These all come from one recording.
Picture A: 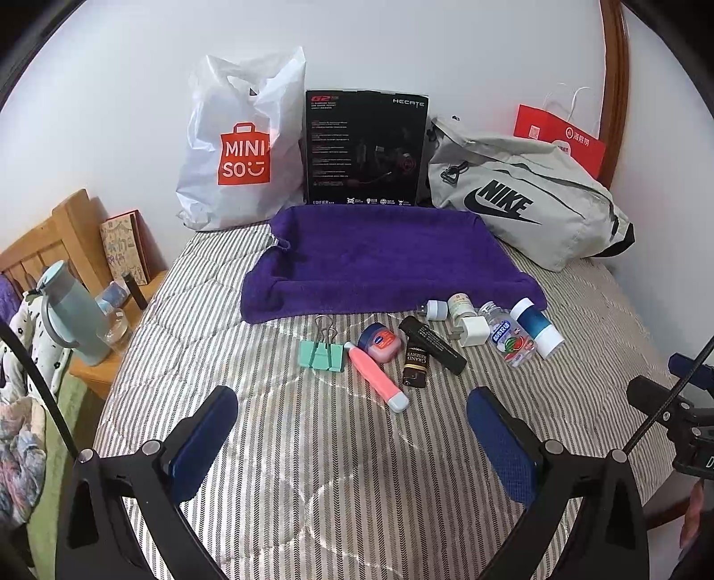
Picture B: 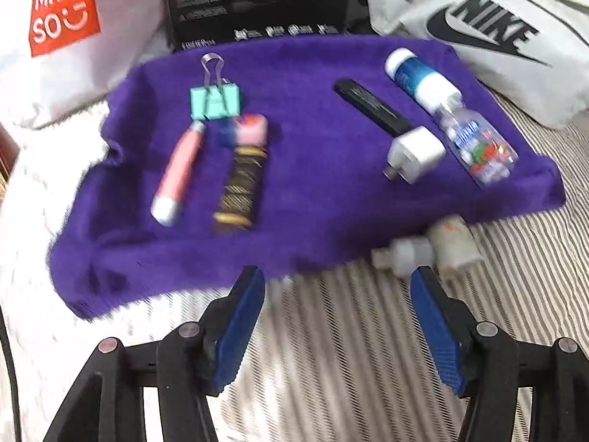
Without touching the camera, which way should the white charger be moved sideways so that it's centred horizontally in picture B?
Left.
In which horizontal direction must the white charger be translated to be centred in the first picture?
Left.
